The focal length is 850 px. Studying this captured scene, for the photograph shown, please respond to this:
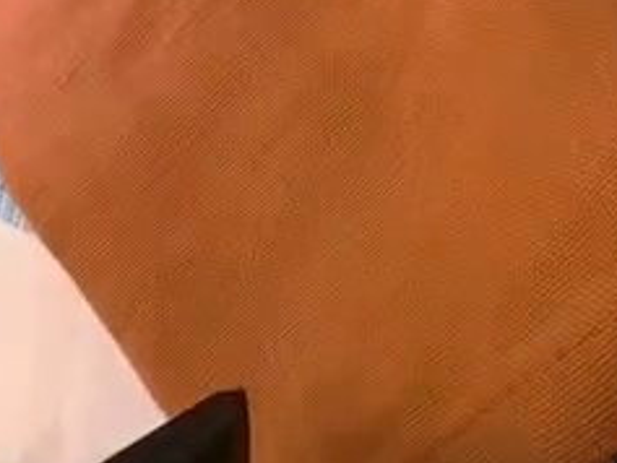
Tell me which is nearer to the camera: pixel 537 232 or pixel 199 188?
pixel 537 232

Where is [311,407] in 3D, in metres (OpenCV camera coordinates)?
(0.001, 0.025, 0.120)

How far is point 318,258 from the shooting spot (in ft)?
0.396

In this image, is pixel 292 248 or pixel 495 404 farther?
pixel 292 248

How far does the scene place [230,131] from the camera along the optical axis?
128mm

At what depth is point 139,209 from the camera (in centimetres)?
13.7

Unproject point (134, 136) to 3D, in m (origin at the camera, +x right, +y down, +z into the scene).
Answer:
(-0.027, -0.015, 0.136)

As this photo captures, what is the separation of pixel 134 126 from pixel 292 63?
30 mm

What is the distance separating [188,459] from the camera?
0.263 feet

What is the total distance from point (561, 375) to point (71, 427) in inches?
4.44

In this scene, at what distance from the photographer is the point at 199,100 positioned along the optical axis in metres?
0.130

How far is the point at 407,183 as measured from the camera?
0.113 m

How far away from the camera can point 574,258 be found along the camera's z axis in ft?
0.319

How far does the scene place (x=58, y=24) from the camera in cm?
14.5

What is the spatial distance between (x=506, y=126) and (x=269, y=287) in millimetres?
43

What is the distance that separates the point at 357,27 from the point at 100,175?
5.0cm

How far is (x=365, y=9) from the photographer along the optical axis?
0.116 m

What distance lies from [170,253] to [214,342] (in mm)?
16

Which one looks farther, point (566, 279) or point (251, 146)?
point (251, 146)

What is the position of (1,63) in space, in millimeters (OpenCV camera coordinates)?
(-53, -29, 153)
